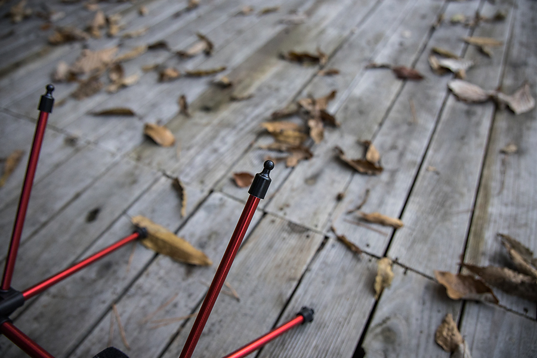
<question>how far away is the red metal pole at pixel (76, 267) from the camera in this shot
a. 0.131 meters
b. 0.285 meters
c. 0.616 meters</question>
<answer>c</answer>
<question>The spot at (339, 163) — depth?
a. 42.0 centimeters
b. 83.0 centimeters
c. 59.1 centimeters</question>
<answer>b</answer>
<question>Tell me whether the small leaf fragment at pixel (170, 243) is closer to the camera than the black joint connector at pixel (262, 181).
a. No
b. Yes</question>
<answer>a</answer>
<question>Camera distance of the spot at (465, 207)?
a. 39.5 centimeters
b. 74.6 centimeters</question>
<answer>b</answer>
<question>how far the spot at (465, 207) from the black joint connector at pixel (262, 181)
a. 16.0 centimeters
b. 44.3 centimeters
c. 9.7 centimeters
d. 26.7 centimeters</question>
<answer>b</answer>
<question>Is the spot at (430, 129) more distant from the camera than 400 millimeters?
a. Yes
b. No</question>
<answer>a</answer>
